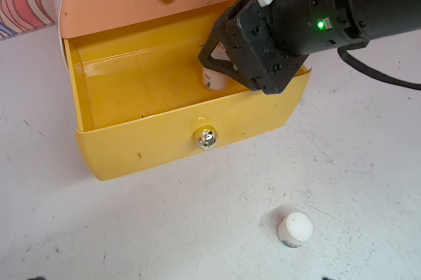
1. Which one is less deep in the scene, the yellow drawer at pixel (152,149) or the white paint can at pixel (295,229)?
the yellow drawer
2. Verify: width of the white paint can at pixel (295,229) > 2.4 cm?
yes
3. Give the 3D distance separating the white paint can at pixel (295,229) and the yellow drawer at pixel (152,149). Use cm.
19.1 cm
